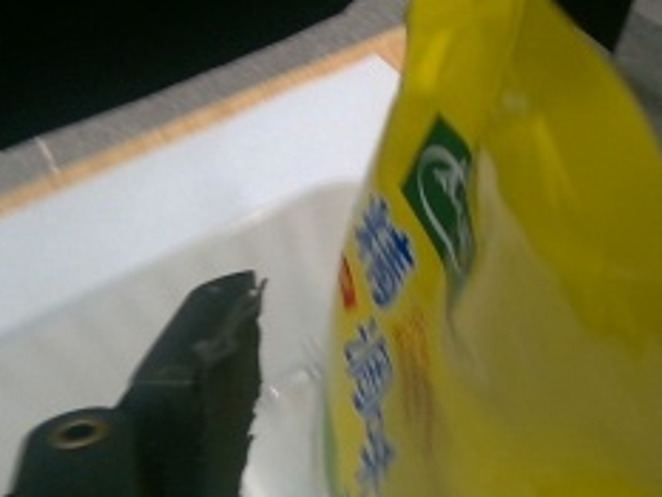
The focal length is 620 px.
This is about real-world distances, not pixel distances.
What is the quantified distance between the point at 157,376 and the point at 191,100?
1.364 m

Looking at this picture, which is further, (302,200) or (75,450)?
(302,200)

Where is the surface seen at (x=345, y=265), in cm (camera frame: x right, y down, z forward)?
(0.4, 0.4, 14.6)

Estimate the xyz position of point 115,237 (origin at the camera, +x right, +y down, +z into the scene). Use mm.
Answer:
(-116, -6, 337)

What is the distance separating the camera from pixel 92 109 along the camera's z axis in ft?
4.100

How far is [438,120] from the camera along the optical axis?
0.342ft

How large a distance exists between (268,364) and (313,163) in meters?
0.142

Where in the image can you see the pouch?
(549, 370)

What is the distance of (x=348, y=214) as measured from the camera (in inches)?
8.77

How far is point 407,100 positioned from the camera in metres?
0.113

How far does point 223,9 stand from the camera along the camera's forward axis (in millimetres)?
1270

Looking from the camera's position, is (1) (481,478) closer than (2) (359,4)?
Yes

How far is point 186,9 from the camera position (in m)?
1.218

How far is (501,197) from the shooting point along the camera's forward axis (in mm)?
80

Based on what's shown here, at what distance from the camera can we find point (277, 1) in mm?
1331

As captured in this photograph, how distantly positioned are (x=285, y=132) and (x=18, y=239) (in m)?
0.162

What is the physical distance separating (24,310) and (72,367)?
0.127 m

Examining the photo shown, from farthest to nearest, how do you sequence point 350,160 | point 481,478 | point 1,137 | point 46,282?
point 1,137, point 350,160, point 46,282, point 481,478
